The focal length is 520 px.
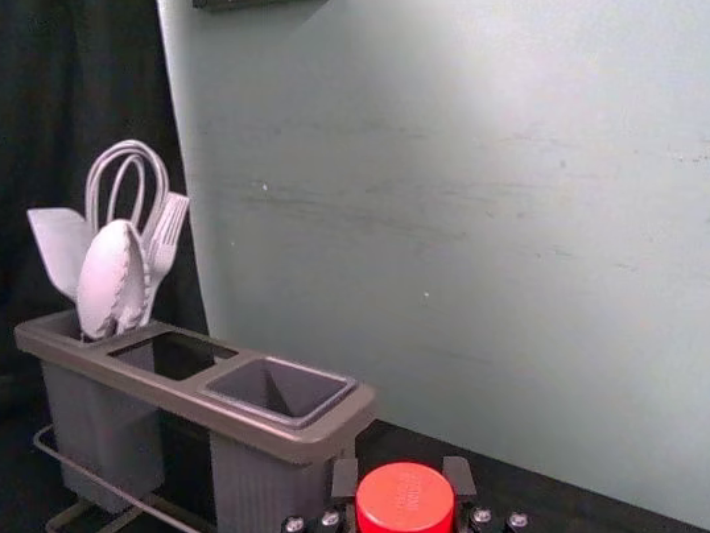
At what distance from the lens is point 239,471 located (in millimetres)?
253

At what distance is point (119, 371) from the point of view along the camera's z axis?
0.900 feet

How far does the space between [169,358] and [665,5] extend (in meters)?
0.627

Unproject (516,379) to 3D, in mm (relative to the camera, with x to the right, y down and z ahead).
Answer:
(241, 168, 763)

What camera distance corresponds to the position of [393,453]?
0.487 m

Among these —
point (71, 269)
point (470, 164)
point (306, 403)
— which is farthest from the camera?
point (470, 164)

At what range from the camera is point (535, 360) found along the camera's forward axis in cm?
74.1

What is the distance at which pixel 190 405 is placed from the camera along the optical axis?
0.248 meters

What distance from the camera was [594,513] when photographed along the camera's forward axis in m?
0.397

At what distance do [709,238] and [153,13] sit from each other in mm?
888

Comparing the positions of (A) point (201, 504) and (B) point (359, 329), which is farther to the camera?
(B) point (359, 329)

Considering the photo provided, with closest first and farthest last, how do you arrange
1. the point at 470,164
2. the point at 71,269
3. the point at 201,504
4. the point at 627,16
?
the point at 71,269, the point at 201,504, the point at 627,16, the point at 470,164

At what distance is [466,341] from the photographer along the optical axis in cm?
79.2

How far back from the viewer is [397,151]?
783 mm

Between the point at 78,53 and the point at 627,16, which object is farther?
the point at 78,53

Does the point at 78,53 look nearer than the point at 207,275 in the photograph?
Yes

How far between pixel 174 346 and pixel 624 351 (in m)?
0.589

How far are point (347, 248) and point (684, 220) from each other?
0.482m

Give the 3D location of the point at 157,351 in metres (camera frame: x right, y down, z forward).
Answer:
(-0.121, 0.053, 0.320)

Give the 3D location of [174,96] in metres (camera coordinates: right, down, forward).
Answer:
(-0.334, -0.314, 0.978)

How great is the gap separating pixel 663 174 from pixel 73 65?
888 millimetres

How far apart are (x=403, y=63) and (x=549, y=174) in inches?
10.26

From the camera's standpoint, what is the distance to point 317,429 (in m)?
0.223
